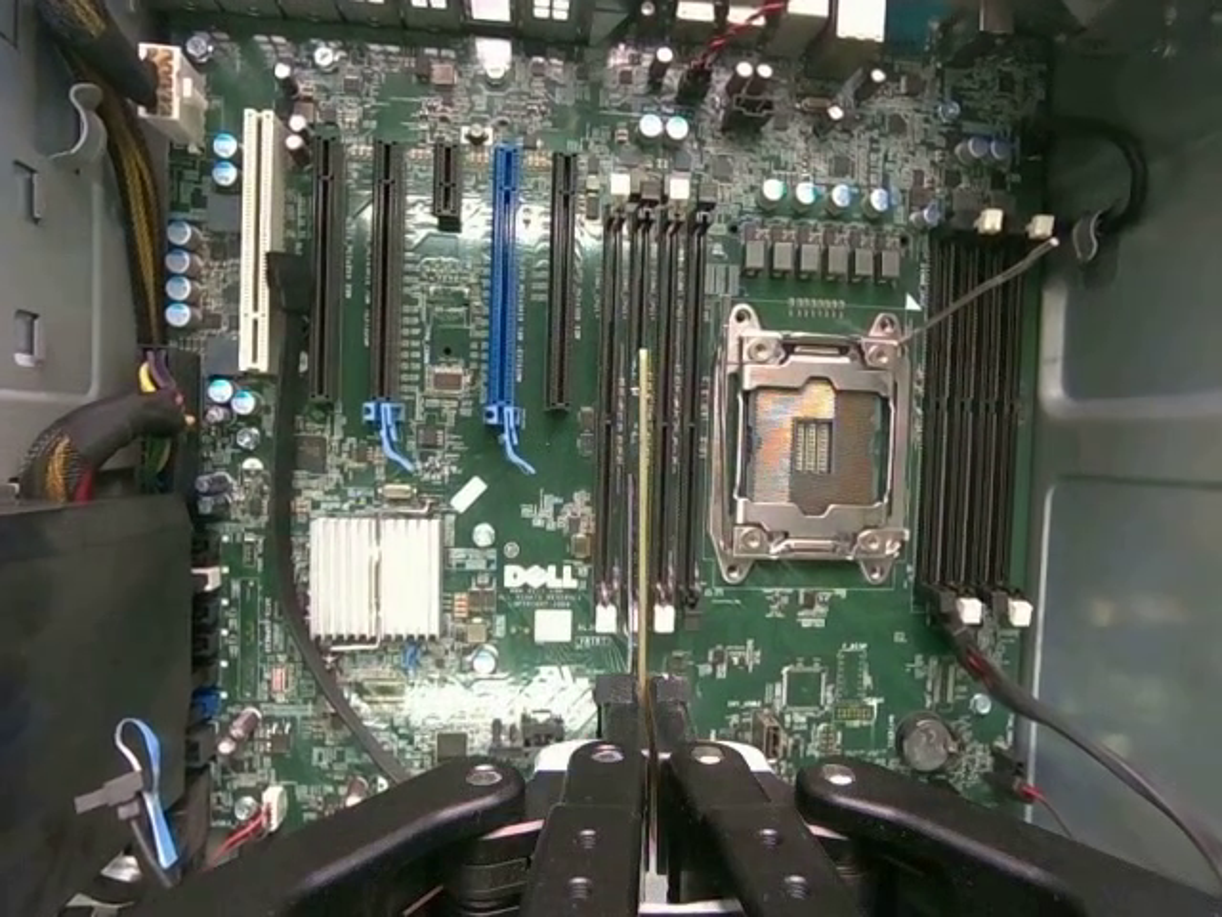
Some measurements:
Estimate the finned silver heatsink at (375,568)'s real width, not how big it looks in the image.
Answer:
Approx. 4.4 centimeters.
